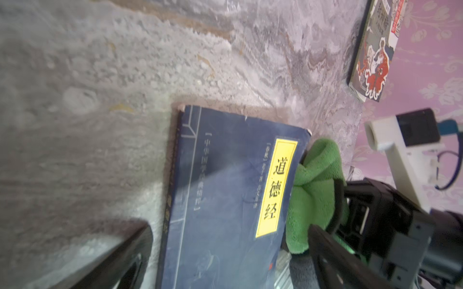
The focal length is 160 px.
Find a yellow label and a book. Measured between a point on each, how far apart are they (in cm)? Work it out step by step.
Yellow label: pixel (285, 146), depth ≈ 15.4 cm
Book: pixel (238, 157), depth ≈ 12.3 cm
Difference in the image plane ≈ 4.7 cm
Depth difference = 15.4 - 12.3 = 3.1 cm
Total distance = √(difference in the image plane² + depth difference²) = √(4.7² + 3.1²) = 5.6 cm
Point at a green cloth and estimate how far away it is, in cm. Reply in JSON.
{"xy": [311, 209], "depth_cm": 18.6}
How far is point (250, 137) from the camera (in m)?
0.125
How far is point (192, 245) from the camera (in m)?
0.115
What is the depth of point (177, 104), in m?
0.092
